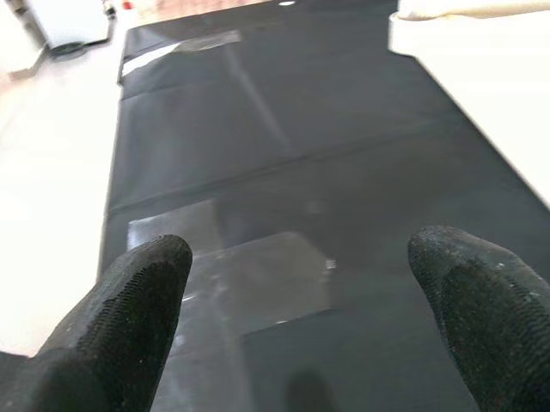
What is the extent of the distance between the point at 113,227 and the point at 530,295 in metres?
0.373

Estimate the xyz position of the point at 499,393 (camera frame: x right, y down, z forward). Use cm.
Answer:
(4.1, 3.5, 6.6)

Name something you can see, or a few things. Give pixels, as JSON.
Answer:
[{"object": "clear plastic bag", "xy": [249, 284]}]

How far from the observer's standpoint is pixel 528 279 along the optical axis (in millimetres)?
66

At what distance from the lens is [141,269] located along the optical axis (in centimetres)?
7.6

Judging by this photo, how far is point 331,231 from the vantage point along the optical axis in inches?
12.54

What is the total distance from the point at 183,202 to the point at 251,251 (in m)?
0.111

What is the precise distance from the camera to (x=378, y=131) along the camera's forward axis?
41.0cm

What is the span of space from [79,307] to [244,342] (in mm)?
201

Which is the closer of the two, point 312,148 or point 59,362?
point 59,362

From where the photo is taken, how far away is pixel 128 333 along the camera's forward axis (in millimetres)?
66

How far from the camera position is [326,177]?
37.0cm

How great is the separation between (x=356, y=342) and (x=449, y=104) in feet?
1.036

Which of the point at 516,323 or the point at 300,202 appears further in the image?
the point at 300,202

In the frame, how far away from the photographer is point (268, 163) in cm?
40.0

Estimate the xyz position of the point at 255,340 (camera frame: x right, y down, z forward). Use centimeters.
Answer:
(-1.7, 9.6, 25.2)

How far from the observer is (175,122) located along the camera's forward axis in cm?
49.5

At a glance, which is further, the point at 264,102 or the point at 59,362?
the point at 264,102
